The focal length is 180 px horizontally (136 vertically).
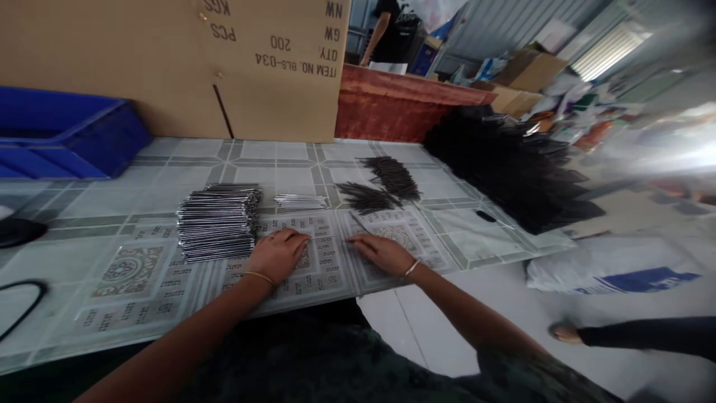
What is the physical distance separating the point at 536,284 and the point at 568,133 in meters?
3.300

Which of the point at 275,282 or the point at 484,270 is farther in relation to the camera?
the point at 484,270

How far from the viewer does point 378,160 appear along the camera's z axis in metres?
0.639

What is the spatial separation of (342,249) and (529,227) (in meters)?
0.628

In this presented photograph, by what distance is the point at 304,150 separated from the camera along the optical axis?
0.634 m

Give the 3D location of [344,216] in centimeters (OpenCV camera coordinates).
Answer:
(-1.3, 4.2, 45.4)

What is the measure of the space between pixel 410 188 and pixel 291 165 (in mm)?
397

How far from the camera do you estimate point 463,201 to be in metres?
0.615

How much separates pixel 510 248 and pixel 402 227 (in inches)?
12.74

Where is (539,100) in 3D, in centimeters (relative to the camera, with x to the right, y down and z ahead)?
(266.0, -193.2, 247.8)

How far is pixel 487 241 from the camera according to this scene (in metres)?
0.501

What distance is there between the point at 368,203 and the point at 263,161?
0.372 metres

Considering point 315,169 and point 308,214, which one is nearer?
point 308,214

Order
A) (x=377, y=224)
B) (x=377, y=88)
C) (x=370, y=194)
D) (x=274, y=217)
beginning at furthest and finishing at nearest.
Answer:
(x=377, y=88) > (x=370, y=194) > (x=377, y=224) > (x=274, y=217)

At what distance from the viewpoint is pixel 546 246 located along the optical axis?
55.8 cm

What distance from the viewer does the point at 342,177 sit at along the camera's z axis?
57.1 cm

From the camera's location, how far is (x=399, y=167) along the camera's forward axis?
25.09 inches

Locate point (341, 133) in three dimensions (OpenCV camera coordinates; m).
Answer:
(-0.034, -0.379, 0.721)

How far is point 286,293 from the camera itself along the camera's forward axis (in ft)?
1.009

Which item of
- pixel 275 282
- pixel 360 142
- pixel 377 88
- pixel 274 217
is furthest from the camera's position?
pixel 360 142

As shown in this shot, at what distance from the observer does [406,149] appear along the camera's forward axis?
2.669 feet

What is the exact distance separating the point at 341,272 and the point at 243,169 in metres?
0.451

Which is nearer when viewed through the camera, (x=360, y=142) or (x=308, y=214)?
(x=308, y=214)
